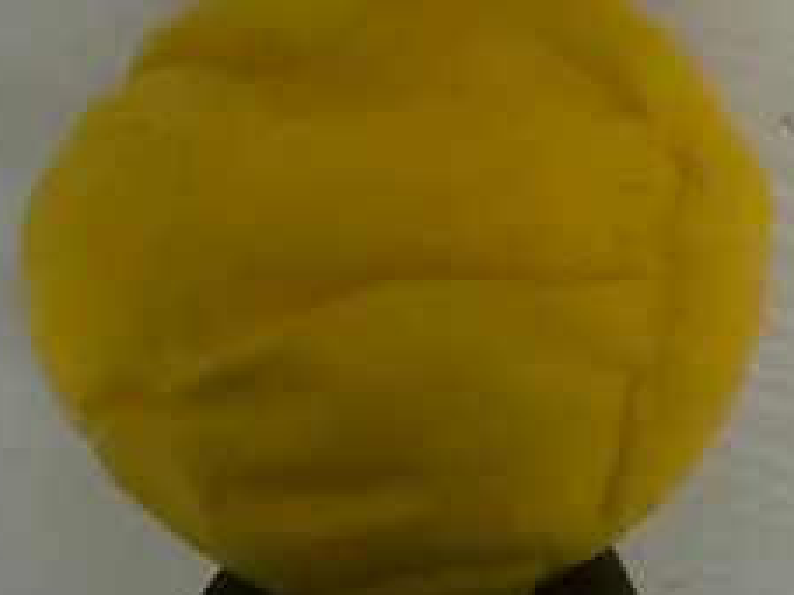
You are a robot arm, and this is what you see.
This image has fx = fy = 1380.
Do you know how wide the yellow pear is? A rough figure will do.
Roughly 6 cm.
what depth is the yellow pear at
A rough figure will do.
11 cm.
